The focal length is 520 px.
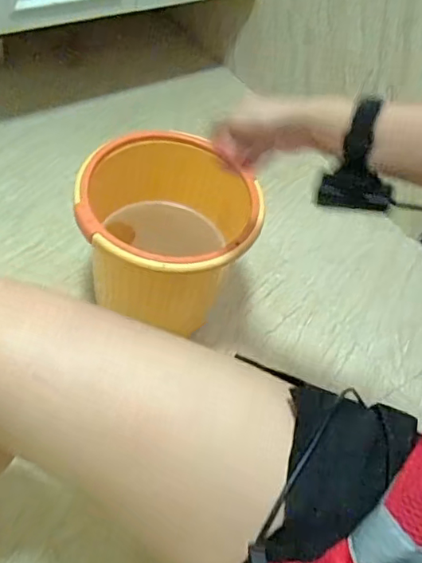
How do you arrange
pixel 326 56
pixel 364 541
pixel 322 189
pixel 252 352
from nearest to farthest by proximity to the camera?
pixel 364 541
pixel 322 189
pixel 252 352
pixel 326 56

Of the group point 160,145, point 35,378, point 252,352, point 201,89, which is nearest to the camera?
point 35,378

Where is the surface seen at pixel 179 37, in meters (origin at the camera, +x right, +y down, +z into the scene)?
(-0.072, -0.569, 1.169)

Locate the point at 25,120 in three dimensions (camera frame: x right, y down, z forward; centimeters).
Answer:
(-43.5, -37.7, 116.7)

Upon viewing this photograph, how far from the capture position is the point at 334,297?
1.043 m

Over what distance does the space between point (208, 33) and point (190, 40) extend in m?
0.044

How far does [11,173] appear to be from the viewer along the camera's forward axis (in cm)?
108.7

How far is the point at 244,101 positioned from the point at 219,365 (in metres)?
1.067

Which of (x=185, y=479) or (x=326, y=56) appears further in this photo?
(x=326, y=56)

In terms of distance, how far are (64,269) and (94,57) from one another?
56.8cm

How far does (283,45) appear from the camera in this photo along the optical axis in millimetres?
1213

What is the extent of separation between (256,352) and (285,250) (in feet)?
0.798

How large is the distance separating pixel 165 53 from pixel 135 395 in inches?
41.00

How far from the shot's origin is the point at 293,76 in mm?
1269

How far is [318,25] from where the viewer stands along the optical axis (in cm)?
107.5

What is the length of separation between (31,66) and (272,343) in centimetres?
84.6

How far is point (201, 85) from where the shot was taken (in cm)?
130.2

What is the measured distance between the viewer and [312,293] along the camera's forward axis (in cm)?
103.3

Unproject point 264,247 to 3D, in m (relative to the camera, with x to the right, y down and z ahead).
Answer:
(0.105, -0.069, 1.048)

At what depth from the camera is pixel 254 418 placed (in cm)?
40.0

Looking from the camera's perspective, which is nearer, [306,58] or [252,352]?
[252,352]

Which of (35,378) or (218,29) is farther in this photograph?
(218,29)

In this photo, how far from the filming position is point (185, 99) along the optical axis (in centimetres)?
130.5
